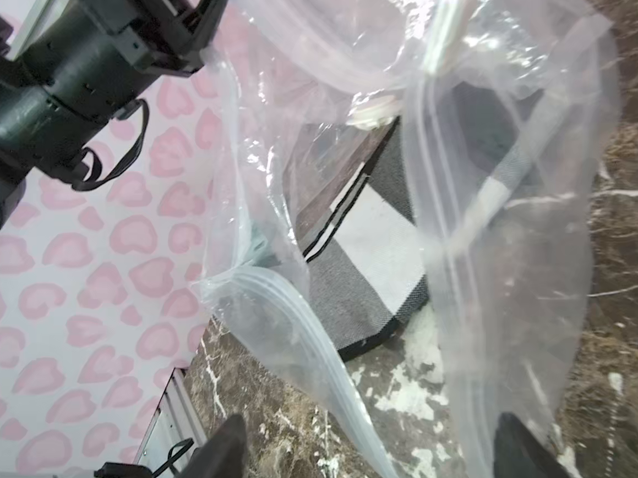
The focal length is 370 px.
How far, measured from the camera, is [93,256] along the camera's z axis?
0.686 meters

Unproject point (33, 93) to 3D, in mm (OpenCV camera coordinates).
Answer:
(-172, -84, 249)

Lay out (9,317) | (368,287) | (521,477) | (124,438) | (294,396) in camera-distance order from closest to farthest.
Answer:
(521,477)
(368,287)
(294,396)
(9,317)
(124,438)

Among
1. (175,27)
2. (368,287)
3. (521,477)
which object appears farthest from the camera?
(368,287)

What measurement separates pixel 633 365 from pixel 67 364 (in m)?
0.796

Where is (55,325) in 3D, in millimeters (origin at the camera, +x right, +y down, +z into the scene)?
(-427, 132, 680)

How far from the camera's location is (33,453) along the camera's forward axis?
69.9 centimetres

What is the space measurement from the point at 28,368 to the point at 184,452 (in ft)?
1.074

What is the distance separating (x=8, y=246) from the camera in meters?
0.629

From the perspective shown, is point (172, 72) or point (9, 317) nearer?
point (172, 72)

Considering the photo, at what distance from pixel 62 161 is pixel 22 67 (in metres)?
0.057

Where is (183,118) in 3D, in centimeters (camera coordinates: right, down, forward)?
(-24.2, -20.6, 70.7)

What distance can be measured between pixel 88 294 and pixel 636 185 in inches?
30.50

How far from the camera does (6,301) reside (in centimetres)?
64.2

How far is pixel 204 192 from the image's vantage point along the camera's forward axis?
0.748 metres

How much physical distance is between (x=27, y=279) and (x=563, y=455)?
0.746 m

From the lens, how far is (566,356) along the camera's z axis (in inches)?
9.52

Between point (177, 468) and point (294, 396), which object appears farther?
point (177, 468)

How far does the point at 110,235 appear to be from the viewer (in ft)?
2.270

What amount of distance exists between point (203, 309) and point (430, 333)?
1.851ft

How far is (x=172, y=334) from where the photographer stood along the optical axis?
2.535ft

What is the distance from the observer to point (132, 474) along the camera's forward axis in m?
0.461

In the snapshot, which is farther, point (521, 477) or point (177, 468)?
point (177, 468)
